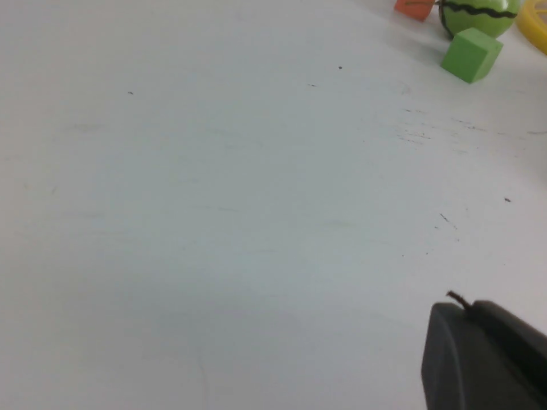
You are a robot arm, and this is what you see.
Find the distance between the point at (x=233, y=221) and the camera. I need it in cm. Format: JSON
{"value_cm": 28.5}
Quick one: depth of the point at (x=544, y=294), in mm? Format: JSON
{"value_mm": 301}
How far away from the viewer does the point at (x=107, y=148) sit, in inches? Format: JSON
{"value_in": 12.1}
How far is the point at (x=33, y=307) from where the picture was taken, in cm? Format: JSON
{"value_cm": 22.1}
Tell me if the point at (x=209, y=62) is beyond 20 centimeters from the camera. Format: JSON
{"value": true}
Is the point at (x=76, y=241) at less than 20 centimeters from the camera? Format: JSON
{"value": false}
